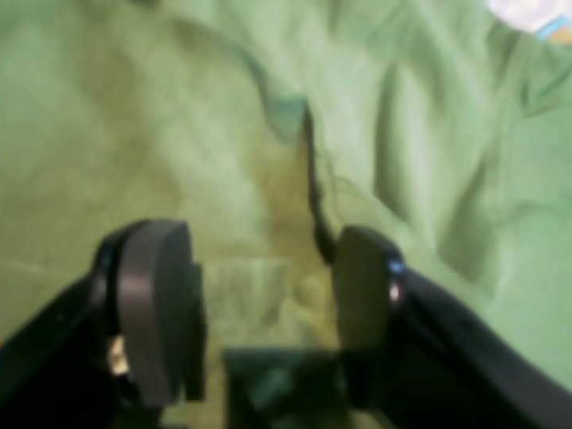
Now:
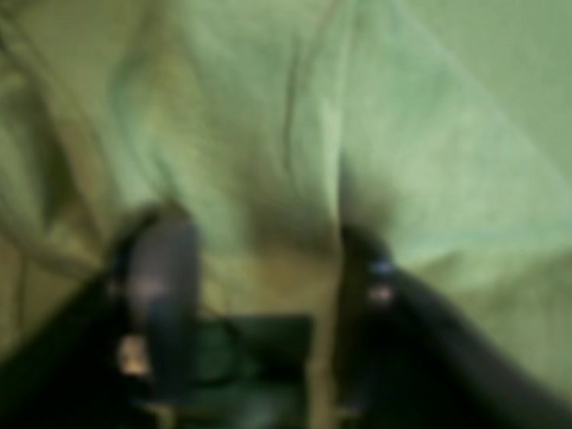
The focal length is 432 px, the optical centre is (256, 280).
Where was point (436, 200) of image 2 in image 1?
out of view
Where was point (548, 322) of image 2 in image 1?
out of view
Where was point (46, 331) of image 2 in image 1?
on the gripper
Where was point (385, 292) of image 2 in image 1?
on the gripper
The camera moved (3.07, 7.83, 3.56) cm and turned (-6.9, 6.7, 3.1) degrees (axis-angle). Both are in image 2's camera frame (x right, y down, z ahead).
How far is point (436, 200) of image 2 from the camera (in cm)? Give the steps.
Match in image 1: out of view, so can't triangulate
Depth ≈ 12.0 cm
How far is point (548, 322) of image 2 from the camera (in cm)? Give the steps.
Match in image 1: out of view, so can't triangulate
Depth ≈ 12.1 cm
